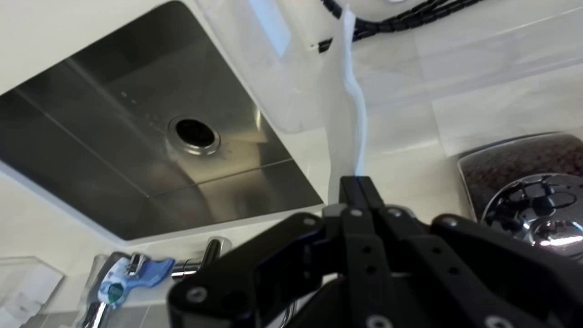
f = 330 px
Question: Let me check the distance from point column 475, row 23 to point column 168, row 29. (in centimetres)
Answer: 40.1

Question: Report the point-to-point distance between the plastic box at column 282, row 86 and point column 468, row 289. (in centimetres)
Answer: 30.1

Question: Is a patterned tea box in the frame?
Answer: no

